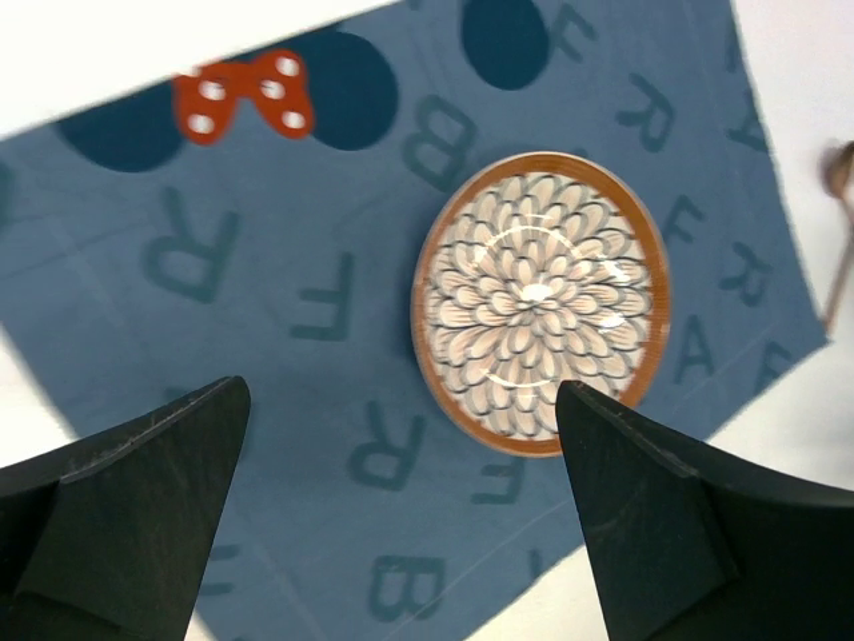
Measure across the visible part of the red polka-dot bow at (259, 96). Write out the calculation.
Physical size: about 7.6 cm
Edges: (174, 104), (307, 92)
Apparent size = sqrt((307 - 174)^2 + (104 - 92)^2) = 134 px
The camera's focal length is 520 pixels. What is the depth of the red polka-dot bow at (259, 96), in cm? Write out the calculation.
Depth = focal length * physical size / apparent size = 520 * 7.6 / 134 = 29.5 cm
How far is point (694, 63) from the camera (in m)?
0.426
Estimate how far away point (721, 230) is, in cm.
44.8
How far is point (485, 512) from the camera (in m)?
0.378
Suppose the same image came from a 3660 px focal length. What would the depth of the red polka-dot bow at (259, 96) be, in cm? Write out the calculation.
Depth = focal length * physical size / apparent size = 3660 * 7.6 / 134 = 207.6 cm
